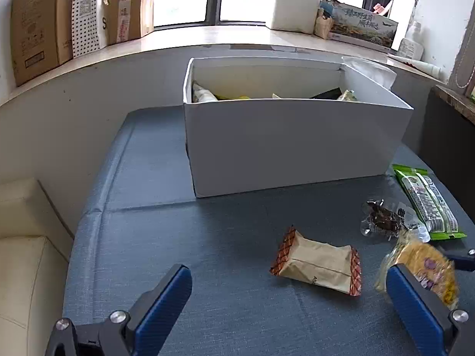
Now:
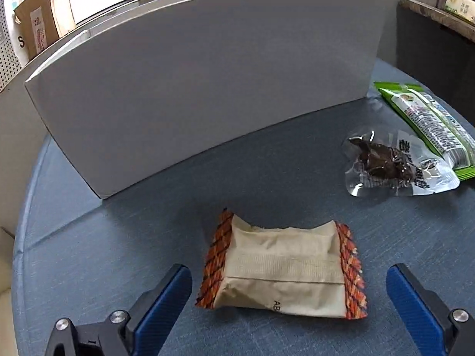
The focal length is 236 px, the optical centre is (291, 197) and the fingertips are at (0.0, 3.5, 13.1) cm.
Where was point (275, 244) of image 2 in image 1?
[319, 248]
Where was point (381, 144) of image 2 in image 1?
[386, 209]
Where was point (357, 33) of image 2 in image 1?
[390, 121]
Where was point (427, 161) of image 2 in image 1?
[413, 224]
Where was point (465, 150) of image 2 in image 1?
[442, 221]
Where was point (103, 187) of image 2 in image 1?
[202, 190]
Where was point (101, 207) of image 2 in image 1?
[195, 202]
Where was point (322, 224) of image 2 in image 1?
[343, 246]
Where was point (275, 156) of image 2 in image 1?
[321, 202]
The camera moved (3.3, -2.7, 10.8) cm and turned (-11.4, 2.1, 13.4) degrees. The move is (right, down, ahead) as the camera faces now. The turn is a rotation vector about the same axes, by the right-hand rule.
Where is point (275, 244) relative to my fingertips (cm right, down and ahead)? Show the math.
Same point in image 1: (319, 248)
Lens distortion: small
Without the rotation = (319, 248) rotated by (11.4, -2.1, -13.4) degrees = (315, 194)
Shift in y = 194 − 244 = -50 px
Pixels from centre = 194 − 197 = -3 px
Depth = (focal length × move down − pixels from centre × move ahead) / shift = (236 × (-2.7) − (-3) × 10.8) / (-50) = (-637.2 − (-32.4)) / (-50) = -604.8 / (-50) = 12.1 cm
Right of the camera = (x − centre x) × depth / focal length = (275 − 291) × 12.1 / 236 = -0.8 cm
Down from the camera = (y − centre y) × depth / focal length = (244 − 197) × 12.1 / 236 = 2.4 cm
From the fingertips = (right, down, depth) − fingertips = (-0.8, 2.4, 12.1) − (0.0, 3.5, 13.1) = (-0.8, -1.1, -1.0) cm
Between the fingers? maybe
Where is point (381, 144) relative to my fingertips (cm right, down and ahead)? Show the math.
Same point in image 1: (386, 209)
Lens distortion: small
Without the rotation = (386, 209) rotated by (11.4, -2.1, -13.4) degrees = (373, 141)
Shift in x = 373 − 381 = -8 px, too small to triangulate
Depth ≈ 17.6 cm
Right of the camera ≈ 7.2 cm
Down from the camera ≈ -4.3 cm
From the fingertips = (right, down, depth) − fingertips = (7.2, -4.3, 17.6) − (0.0, 3.5, 13.1) = (7.2, -7.8, 4.5) cm
Between the fingers? no
